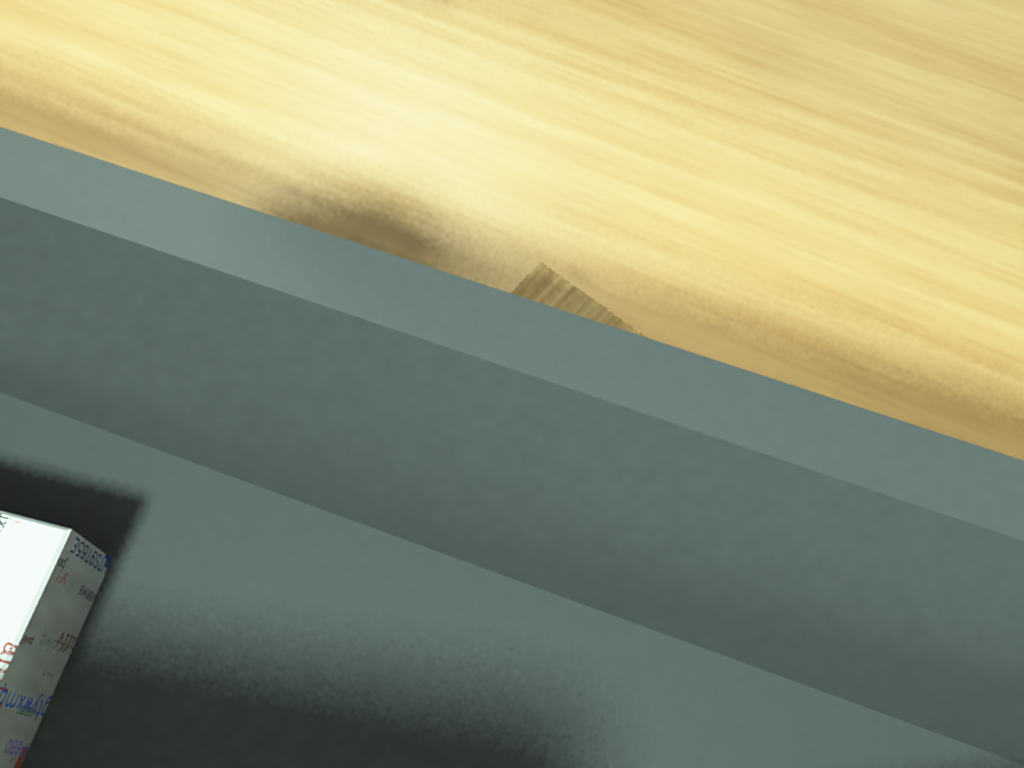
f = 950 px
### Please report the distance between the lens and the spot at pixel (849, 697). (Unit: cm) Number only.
22.3

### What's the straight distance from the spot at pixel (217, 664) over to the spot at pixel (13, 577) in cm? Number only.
5.0

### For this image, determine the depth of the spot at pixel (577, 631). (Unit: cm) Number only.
23.2

